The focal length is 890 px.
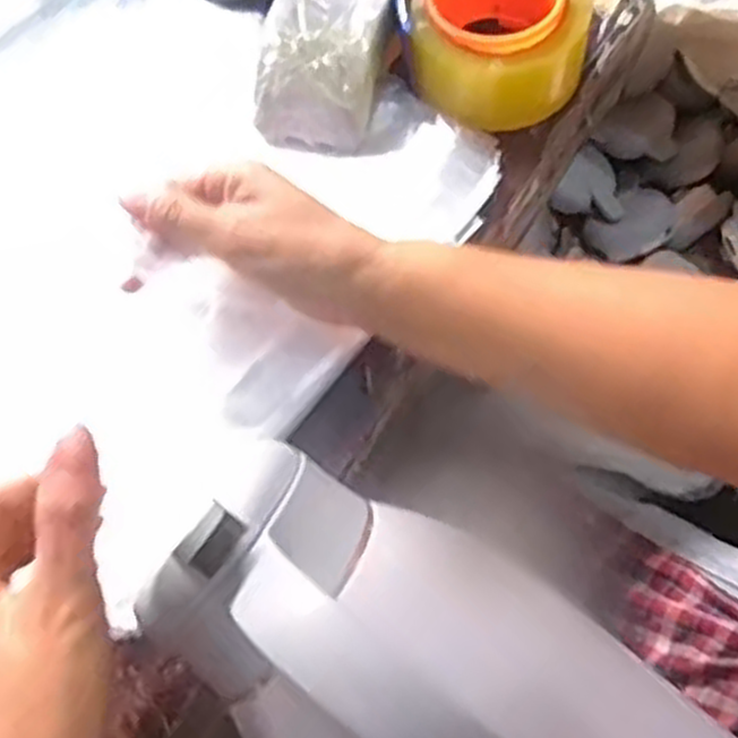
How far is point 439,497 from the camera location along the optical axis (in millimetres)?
610

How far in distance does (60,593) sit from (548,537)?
376 mm

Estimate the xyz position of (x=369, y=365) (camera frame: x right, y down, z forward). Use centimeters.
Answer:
(0.1, -0.4, 45.8)

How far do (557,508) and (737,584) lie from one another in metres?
0.123

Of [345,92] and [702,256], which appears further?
[702,256]

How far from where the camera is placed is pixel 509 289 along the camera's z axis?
387mm

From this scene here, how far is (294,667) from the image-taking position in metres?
0.277

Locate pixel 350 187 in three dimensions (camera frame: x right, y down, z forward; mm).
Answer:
(-10, -106, 506)

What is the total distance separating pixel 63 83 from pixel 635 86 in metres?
0.531

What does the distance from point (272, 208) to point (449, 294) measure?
0.090 m

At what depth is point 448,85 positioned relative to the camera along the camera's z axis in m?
0.491

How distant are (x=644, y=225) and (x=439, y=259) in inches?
19.33

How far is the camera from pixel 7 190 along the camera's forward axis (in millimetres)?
530

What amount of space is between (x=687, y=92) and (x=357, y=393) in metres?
0.581

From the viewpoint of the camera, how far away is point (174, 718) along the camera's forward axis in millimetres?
414

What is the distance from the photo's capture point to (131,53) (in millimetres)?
556

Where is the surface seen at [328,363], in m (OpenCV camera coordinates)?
(-0.019, -0.004, 0.444)

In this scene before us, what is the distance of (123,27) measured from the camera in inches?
22.05

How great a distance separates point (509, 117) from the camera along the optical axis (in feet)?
1.646

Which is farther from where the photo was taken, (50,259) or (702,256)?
(702,256)
